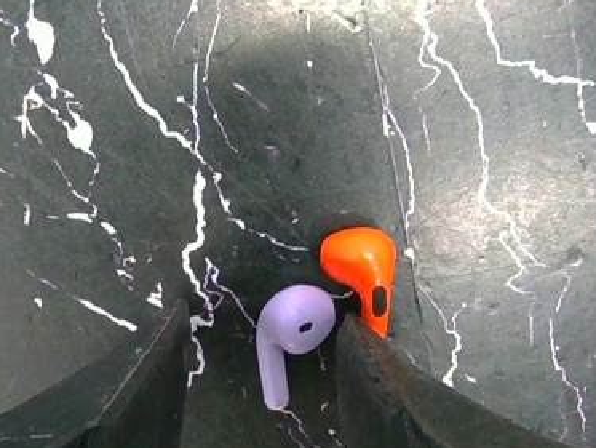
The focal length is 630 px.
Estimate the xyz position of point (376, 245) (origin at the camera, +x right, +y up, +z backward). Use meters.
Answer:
(0.017, -0.005, -0.138)

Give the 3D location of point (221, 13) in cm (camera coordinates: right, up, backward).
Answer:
(-1.6, 4.5, -13.4)

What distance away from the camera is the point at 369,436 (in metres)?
0.098

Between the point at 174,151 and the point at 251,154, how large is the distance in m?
0.017

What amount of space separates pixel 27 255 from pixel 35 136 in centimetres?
2.9

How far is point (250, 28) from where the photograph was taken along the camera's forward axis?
0.443 ft

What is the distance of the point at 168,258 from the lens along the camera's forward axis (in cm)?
14.8

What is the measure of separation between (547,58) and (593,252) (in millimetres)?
45

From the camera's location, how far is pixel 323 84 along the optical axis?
0.452 feet

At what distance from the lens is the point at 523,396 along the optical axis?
0.156 meters

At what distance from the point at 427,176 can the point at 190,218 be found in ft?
0.179

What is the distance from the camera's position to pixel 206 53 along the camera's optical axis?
13.6cm

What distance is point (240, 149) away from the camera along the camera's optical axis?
0.141 metres

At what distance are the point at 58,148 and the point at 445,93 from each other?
0.087m

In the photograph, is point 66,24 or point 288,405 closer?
point 66,24

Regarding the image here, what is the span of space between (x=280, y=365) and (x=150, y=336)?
4.2cm

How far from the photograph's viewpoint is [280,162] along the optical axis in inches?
5.59

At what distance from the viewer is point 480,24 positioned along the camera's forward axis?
5.30 inches

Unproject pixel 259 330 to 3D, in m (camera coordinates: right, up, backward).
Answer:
(-0.009, -0.025, -0.147)
